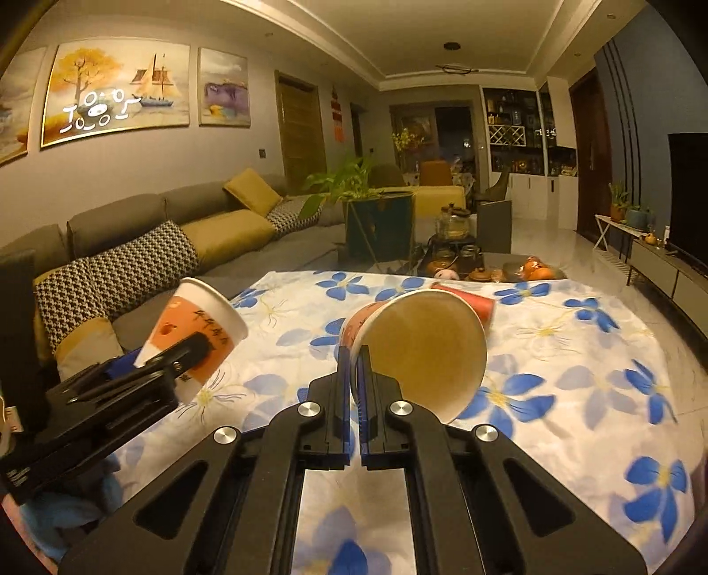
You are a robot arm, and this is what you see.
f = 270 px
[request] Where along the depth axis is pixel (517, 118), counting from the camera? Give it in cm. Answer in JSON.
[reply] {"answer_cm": 344.8}
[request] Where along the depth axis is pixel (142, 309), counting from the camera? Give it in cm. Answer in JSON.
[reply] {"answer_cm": 90.8}
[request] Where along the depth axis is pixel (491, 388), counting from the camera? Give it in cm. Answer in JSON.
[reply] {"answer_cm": 23.4}
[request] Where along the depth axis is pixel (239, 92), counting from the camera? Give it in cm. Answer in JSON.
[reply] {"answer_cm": 185.8}
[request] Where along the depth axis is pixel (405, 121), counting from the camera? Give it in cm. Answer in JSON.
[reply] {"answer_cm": 442.9}
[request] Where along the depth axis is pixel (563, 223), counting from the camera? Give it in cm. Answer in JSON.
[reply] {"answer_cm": 327.8}
